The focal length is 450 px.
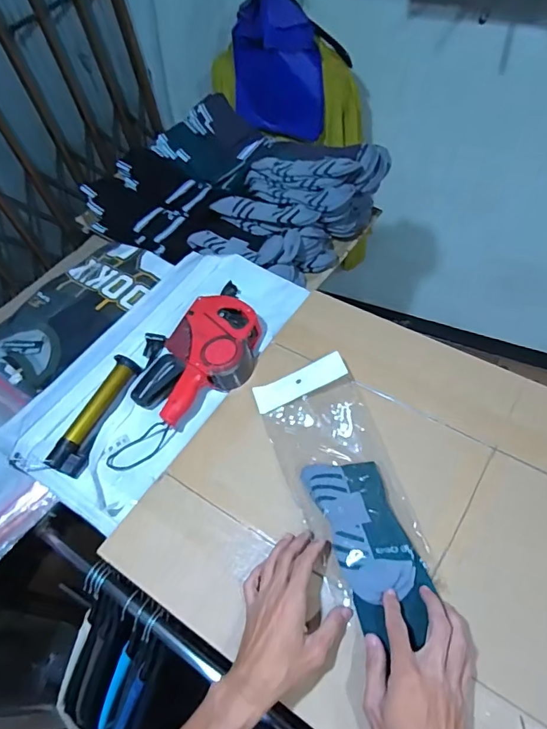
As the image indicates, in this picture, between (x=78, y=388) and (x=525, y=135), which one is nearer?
(x=78, y=388)

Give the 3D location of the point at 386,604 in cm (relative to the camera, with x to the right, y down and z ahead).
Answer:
(12.0, 25.4, 45.5)

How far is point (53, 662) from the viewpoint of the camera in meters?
1.00

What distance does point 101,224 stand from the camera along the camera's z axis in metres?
1.09

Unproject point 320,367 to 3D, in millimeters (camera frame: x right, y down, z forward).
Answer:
(68, 6, 652)

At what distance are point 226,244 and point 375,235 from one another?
0.99m

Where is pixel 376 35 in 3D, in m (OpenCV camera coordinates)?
(0.303, -0.947, 1.386)

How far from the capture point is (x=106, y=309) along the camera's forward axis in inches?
34.52

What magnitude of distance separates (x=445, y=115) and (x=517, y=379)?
47.07 inches

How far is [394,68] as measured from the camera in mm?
1434

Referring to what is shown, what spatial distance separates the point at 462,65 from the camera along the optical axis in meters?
1.36

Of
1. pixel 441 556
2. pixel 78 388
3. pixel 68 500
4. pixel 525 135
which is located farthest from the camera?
pixel 525 135

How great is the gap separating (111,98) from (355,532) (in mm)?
1947

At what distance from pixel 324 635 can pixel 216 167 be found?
0.97 m

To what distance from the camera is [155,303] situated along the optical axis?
0.81m

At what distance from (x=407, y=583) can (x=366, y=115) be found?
1.46 metres

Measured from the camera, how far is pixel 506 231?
1586 mm

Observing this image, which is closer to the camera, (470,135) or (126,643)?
(126,643)

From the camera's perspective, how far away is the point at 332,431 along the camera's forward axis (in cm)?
60.6

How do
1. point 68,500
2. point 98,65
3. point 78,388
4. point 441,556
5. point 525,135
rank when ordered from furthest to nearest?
point 98,65 > point 525,135 > point 78,388 > point 68,500 > point 441,556

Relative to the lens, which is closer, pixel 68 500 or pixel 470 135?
pixel 68 500

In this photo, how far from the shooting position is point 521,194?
1506 mm

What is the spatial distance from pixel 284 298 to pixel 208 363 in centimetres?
20.0
